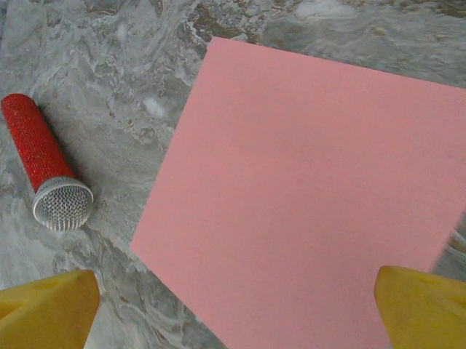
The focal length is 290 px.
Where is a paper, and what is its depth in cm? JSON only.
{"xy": [313, 172], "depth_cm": 17.2}
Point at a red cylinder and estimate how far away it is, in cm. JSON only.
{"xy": [44, 163], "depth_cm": 28.6}
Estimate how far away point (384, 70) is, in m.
0.16
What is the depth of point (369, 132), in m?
0.16
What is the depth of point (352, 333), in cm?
15.0
